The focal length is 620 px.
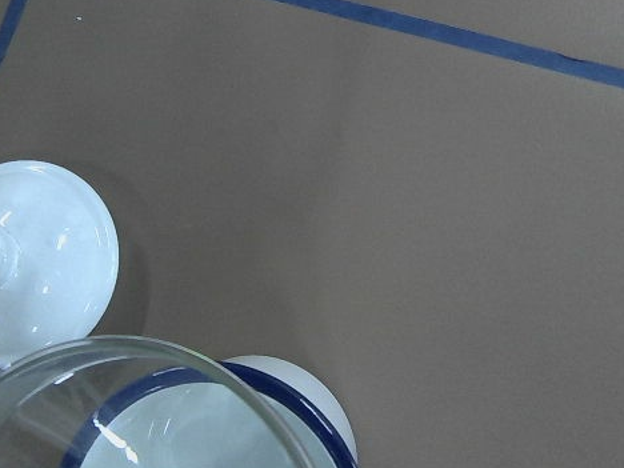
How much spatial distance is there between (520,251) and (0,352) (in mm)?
261

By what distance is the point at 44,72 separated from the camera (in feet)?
1.117

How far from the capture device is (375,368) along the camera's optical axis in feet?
1.007

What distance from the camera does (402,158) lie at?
1.039 ft

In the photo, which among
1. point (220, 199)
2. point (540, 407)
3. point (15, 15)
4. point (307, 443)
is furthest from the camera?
point (15, 15)

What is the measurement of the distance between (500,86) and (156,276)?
0.202 m

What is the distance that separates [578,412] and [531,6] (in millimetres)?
202

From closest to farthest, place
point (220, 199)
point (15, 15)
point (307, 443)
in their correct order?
point (307, 443) < point (220, 199) < point (15, 15)

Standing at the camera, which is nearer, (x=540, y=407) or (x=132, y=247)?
(x=540, y=407)

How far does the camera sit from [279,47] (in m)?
0.329

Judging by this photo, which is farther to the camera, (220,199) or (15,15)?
(15,15)

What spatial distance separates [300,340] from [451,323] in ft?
0.244

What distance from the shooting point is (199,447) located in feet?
0.708

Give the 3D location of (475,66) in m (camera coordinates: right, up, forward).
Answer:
(0.084, 0.086, 0.318)

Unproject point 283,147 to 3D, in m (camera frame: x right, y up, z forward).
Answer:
(-0.015, 0.046, 0.323)

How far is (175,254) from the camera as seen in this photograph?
0.323 meters

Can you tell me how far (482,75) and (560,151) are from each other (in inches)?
2.14

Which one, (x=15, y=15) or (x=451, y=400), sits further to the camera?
(x=15, y=15)

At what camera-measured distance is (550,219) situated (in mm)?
307

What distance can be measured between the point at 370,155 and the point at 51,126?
0.580ft

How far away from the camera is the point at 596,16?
0.315 meters

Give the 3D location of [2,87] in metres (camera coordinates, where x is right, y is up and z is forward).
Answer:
(-0.176, 0.083, 0.342)

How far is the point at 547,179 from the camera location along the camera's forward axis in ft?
1.013
